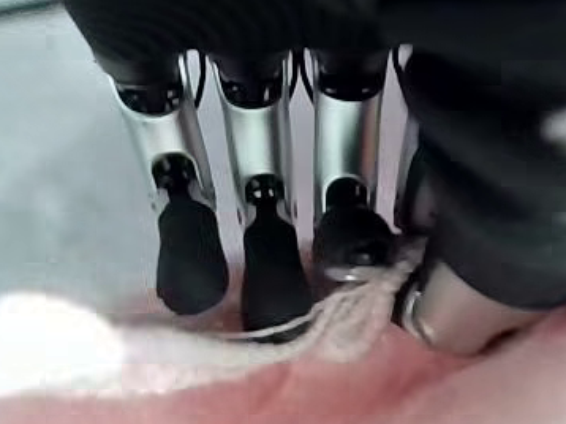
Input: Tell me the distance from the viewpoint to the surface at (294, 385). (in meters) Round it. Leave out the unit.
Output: 0.12
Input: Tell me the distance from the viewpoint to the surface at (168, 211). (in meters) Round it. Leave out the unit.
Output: 0.13
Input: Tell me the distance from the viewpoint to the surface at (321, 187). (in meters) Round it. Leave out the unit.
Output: 0.13
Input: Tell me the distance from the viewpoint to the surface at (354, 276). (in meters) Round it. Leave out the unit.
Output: 0.12
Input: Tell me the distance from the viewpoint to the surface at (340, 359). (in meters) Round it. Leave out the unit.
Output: 0.11
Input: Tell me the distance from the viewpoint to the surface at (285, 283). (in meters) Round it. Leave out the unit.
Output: 0.13
